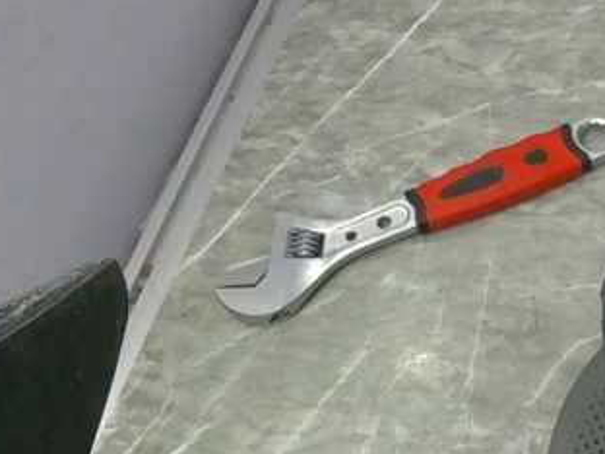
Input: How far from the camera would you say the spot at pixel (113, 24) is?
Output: 52.8 cm
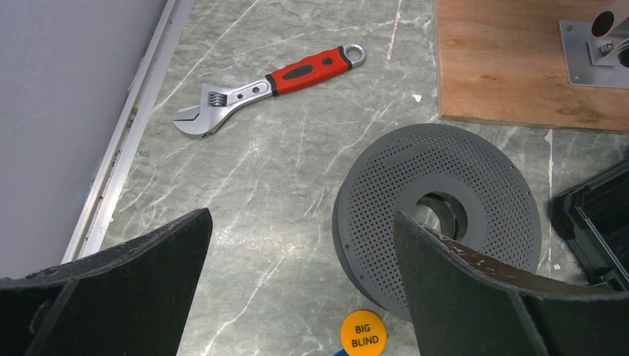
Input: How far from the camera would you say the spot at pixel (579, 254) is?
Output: 35.4 cm
